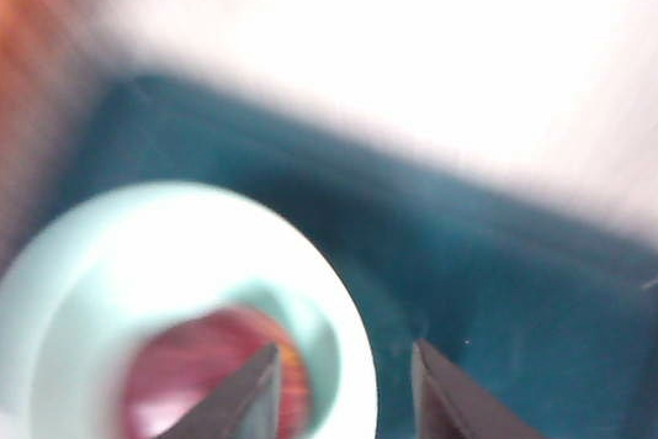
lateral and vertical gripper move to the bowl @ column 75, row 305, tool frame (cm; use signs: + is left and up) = 9.5, -2.4
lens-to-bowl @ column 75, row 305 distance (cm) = 19.6
